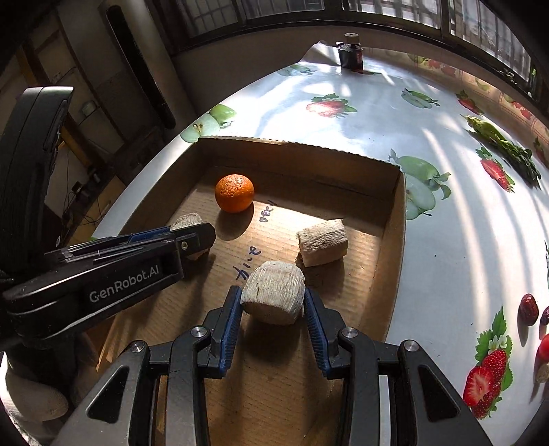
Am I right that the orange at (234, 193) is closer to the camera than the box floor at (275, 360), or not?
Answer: No
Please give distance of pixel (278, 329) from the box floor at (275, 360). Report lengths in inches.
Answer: 0.8
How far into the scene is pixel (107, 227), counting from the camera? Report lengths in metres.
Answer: 0.191
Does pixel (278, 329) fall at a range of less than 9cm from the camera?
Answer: No
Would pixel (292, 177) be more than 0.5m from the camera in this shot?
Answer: No
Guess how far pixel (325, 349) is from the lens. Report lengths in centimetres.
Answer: 7.2
